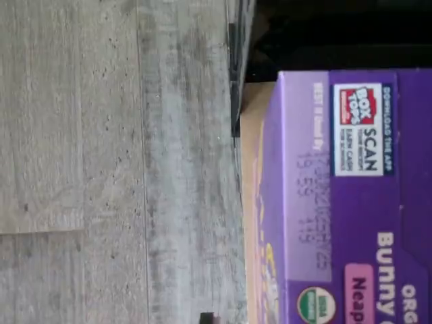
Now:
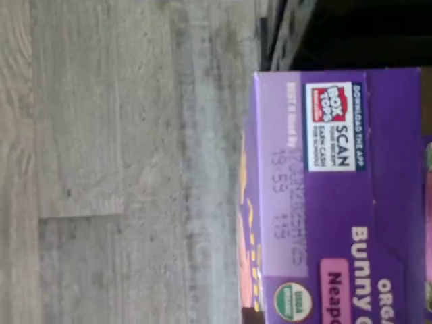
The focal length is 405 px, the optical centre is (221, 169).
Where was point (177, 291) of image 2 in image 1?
[140, 313]
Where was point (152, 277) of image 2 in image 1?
[113, 297]
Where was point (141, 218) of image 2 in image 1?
[102, 234]
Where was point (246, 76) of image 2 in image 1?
[215, 85]
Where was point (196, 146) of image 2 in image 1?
[163, 158]
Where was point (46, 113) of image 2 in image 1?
[4, 122]
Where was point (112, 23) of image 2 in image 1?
[75, 28]
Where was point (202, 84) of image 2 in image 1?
[169, 92]
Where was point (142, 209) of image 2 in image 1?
[104, 224]
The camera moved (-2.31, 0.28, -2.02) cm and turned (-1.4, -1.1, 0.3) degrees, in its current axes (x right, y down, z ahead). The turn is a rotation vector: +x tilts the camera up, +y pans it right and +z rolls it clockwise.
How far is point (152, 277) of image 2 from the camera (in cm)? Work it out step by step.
In image 1: (113, 297)
Lens distortion: small
Corrected for the turn = (113, 297) rotated by (1.4, 1.1, -0.3) degrees = (123, 286)
Shift in x = 123 − 152 = -29 px
Pixels from centre = 123 − 221 = -98 px
Depth = (focal length × move right − pixels from centre × move ahead) ÷ shift = (405 × (-2.31) − (-98) × (-2.02)) ÷ (-29) = (-935.55 − 197.96) ÷ (-29) = -1133.51 ÷ (-29) = 39.1 cm
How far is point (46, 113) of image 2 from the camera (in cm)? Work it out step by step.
In image 1: (4, 122)
Lens distortion: small
Corrected for the turn = (4, 122) rotated by (1.4, 1.1, -0.3) degrees = (13, 114)
Shift in x = 13 − 46 = -33 px
Pixels from centre = 13 − 221 = -208 px
Depth = (focal length × move right − pixels from centre × move ahead) ÷ shift = (405 × (-2.31) − (-208) × (-2.02)) ÷ (-33) = (-935.55 − 420.16) ÷ (-33) = -1355.71 ÷ (-33) = 41.1 cm
